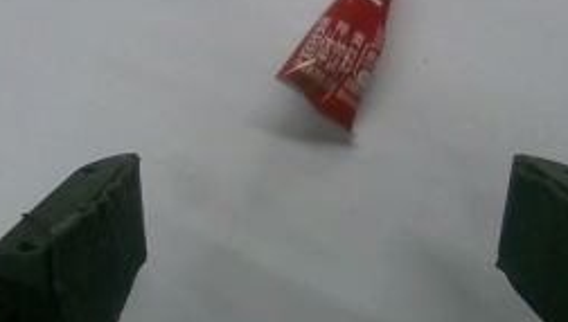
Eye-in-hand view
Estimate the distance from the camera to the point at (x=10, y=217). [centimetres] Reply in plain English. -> Measured from the camera, the point at (x=10, y=217) is 12.6 centimetres away.
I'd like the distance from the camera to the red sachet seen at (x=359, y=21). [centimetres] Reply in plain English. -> Along the camera's viewing axis, the red sachet seen at (x=359, y=21) is 13.2 centimetres out.
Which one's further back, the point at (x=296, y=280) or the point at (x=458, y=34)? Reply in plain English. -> Comparing the point at (x=458, y=34) and the point at (x=296, y=280), the more distant object is the point at (x=458, y=34).
